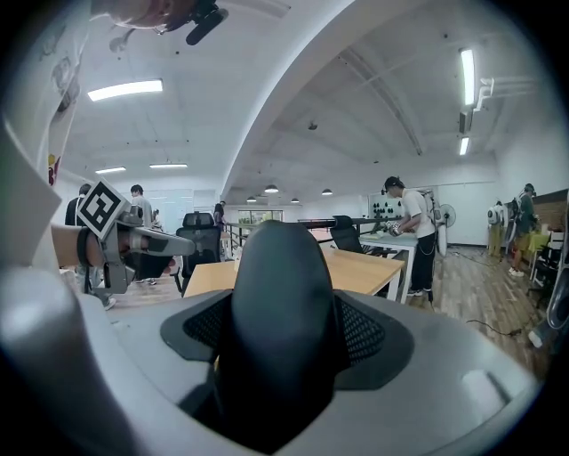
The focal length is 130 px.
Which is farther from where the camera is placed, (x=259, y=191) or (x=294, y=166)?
(x=259, y=191)

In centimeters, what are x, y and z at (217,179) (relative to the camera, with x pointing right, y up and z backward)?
(-292.3, 208.5, -545.8)

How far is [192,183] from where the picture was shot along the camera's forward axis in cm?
456.0

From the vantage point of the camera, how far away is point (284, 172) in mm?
6119

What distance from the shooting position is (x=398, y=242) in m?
1.271

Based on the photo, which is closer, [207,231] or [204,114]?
[207,231]

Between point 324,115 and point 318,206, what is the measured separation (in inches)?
176.23

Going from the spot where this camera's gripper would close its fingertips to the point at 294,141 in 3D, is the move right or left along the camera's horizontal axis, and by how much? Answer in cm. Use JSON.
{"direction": "right", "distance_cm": 38.1}

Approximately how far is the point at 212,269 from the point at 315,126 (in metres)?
2.913

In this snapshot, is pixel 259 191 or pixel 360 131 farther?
pixel 259 191

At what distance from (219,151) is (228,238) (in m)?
3.563

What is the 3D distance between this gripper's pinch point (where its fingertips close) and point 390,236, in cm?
207.8

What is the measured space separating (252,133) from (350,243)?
5.963 ft

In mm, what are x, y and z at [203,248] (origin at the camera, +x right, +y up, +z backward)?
(-940, -256, -1436)

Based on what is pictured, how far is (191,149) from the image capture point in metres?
3.724

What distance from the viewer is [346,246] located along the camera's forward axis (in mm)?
1425

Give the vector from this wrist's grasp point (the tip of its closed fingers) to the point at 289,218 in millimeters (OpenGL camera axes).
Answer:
(352, 467, -7137)

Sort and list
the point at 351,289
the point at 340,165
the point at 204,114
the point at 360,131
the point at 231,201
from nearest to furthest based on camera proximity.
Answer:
the point at 351,289 < the point at 204,114 < the point at 360,131 < the point at 340,165 < the point at 231,201

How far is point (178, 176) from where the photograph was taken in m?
4.250

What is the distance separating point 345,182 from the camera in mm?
6005

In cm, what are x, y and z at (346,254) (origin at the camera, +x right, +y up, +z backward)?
(52.7, -23.3, -104.5)

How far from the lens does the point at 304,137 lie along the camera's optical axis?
3.682 meters

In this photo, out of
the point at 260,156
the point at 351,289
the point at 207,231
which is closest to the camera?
the point at 351,289

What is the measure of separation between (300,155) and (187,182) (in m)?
4.544

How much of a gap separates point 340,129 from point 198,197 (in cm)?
545.9

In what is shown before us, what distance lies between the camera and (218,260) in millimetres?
1516

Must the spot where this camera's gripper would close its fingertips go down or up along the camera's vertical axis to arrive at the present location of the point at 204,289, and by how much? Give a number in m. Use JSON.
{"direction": "down", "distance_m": 0.239}
